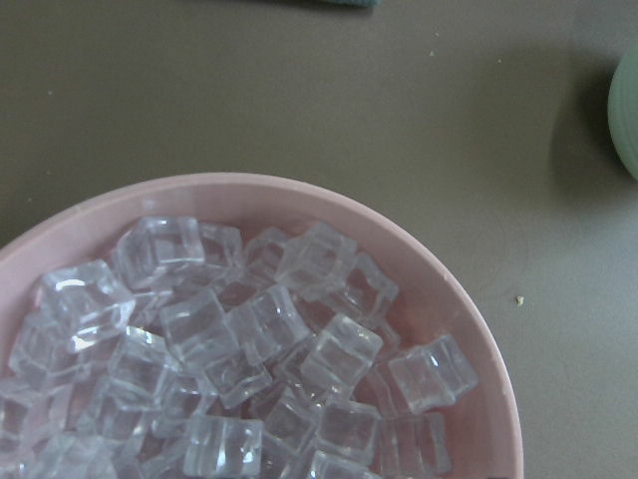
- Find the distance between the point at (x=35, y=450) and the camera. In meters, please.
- 0.164 meters
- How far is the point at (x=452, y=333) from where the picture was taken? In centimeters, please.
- 17.9 centimeters
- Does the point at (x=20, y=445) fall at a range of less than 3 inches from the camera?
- no
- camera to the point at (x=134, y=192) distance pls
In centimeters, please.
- 14.0 centimeters
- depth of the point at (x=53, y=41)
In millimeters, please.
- 229 millimeters
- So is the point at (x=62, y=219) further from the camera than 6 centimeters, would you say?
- yes
